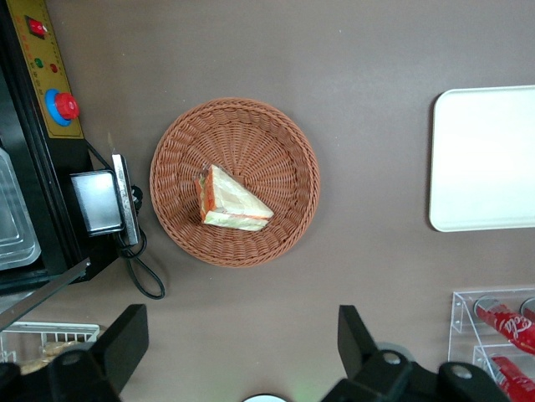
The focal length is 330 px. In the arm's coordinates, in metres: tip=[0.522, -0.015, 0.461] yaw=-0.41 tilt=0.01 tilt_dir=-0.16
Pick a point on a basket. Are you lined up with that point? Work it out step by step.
Basket: at (235, 182)
Spot straight below the gripper: (260, 194)
Gap right in the picture ≈ -0.042 m
Gap up in the picture ≈ 0.027 m
Picture right, in the arm's axes = (cos(yaw), sin(yaw)) = (cos(-0.41), sin(-0.41)) = (0.917, -0.399)
Picture up, in the arm's axes = (-sin(yaw), cos(yaw)) = (0.399, 0.917)
Move = gap right · picture right + gap up · picture up = -0.042 · (0.917, -0.399) + 0.027 · (0.399, 0.917) = (-0.028, 0.042) m
Target = tip + move = (0.522, -0.015) + (-0.028, 0.042) = (0.494, 0.027) m
Length of the move = √((-0.028)² + 0.042²) = 0.050 m
Lined up (within 0.02 m)? 0.050 ≥ 0.02, so no
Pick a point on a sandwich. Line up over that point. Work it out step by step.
Sandwich: at (231, 201)
Spot straight below the gripper: (260, 194)
Gap right in the picture ≈ -0.044 m
Gap up in the picture ≈ 0.001 m
Picture right, in the arm's axes = (cos(yaw), sin(yaw)) = (cos(-0.41), sin(-0.41)) = (0.917, -0.399)
Picture up, in the arm's axes = (-sin(yaw), cos(yaw)) = (0.399, 0.917)
Move = gap right · picture right + gap up · picture up = -0.044 · (0.917, -0.399) + 0.001 · (0.399, 0.917) = (-0.040, 0.018) m
Target = tip + move = (0.522, -0.015) + (-0.040, 0.018) = (0.482, 0.003) m
Length of the move = √((-0.040)² + 0.018²) = 0.044 m
Lined up before the move (within 0.02 m)? 0.044 ≥ 0.02, so no
